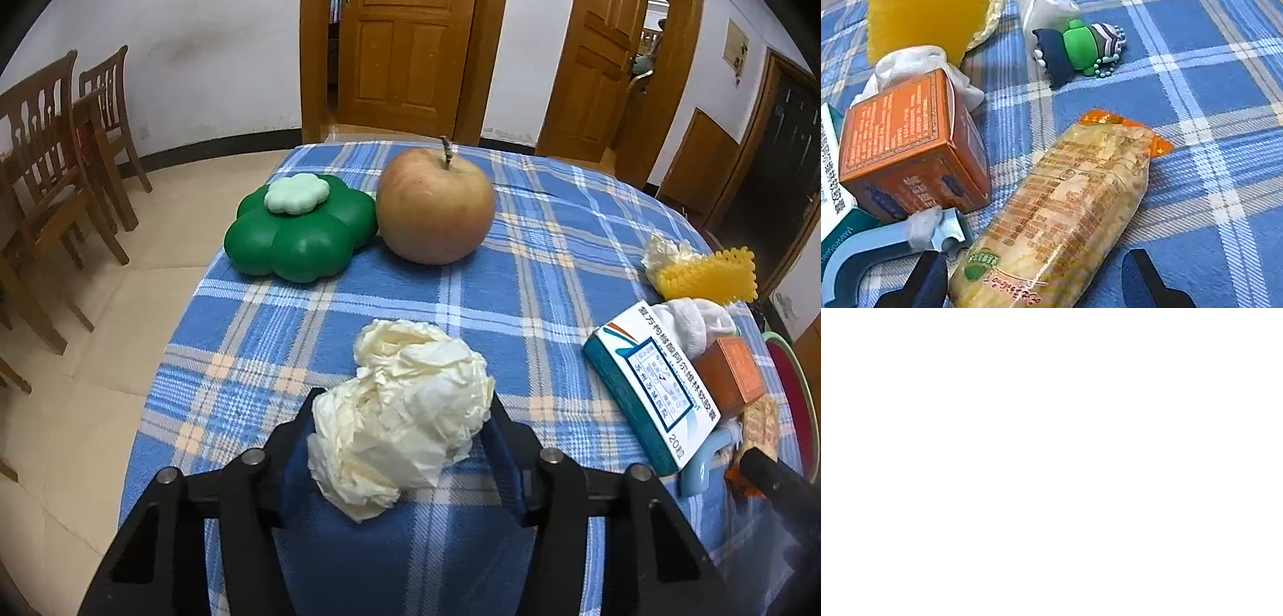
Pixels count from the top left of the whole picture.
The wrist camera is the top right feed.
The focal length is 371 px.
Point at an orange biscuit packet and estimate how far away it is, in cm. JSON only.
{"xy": [1058, 227], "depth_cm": 11.7}
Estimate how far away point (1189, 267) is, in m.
0.119
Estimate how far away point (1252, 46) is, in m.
0.171
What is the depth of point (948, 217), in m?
0.134
